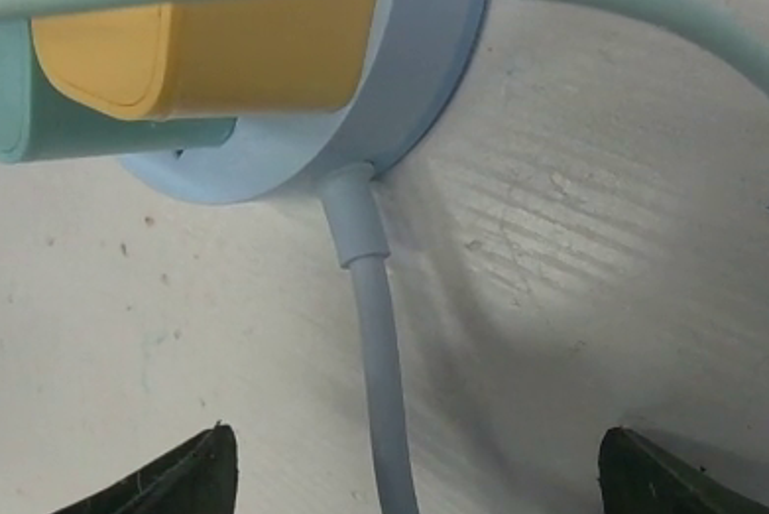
[request] Do I correct left or right to get aligned with the teal plug? Tell me briefly.
[reply] Pretty sure it's left.
[request] How far does the arm still need to advance before the fingertips are even with the teal plug (centimeters)? Tell me briefly.
[reply] 2.0 centimetres from the fingertips.
